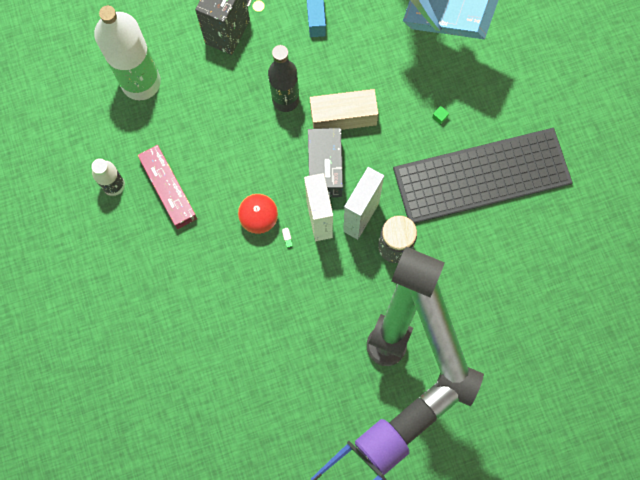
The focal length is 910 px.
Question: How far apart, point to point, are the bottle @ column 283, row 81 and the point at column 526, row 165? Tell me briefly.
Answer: Around 0.55 meters.

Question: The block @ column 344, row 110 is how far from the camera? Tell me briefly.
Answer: Estimated at 1.92 meters.

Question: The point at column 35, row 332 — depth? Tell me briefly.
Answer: About 1.87 meters from the camera.

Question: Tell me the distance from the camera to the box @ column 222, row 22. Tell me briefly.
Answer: 1.88 meters or so.

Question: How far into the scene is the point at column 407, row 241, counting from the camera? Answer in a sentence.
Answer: I'd estimate 1.78 meters.

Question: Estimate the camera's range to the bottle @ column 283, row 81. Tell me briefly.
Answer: Approximately 1.84 meters.

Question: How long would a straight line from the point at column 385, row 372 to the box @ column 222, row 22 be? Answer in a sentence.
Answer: I'd say 0.79 meters.

